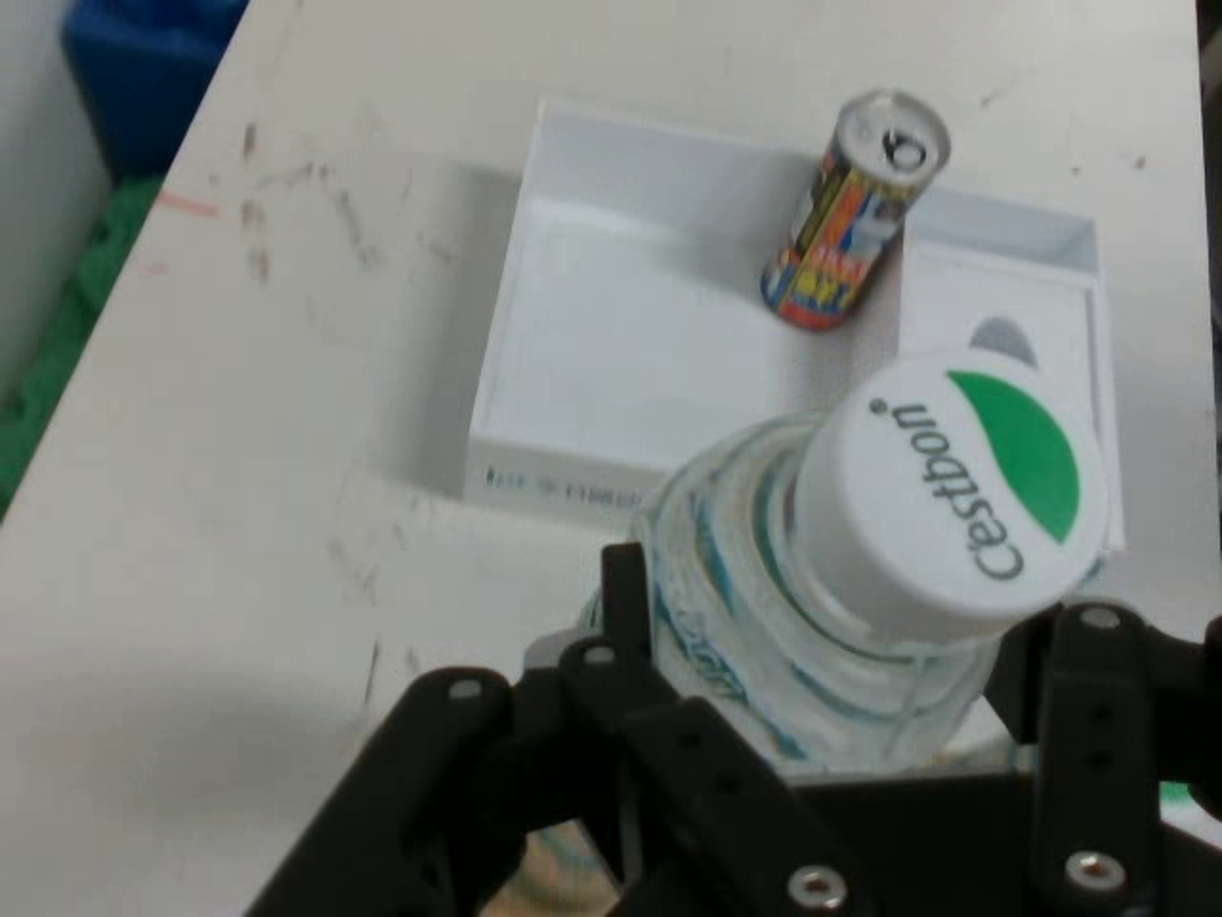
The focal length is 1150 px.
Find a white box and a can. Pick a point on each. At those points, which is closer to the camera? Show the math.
White box: at (573, 363), depth ≈ 60.7 cm
Can: at (850, 211), depth ≈ 54.9 cm
Comparison: 54.9 < 60.7
Answer: can
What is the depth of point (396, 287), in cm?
61.3
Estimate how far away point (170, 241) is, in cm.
60.3
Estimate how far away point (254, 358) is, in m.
0.58
